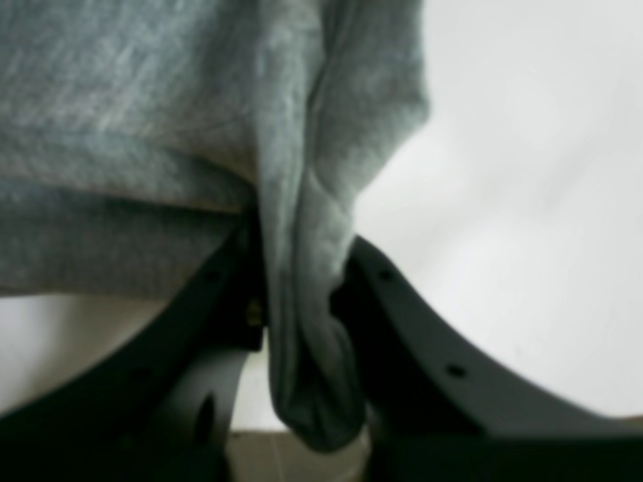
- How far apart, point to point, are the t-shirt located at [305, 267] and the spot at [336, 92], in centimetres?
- I'd say 4.8 cm.
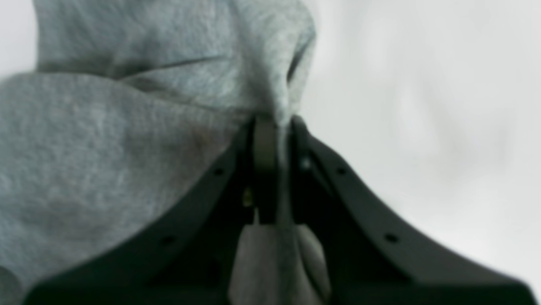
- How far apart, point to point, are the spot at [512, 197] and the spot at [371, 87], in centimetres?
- I'd say 11.6 cm.
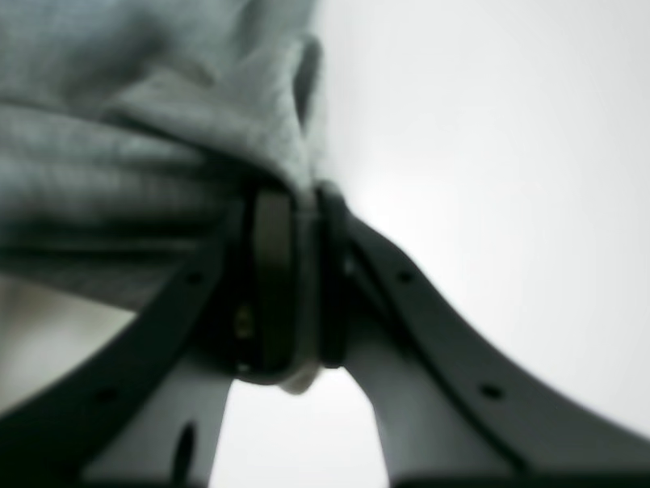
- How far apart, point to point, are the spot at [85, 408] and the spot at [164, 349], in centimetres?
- I'd say 1.4 cm.
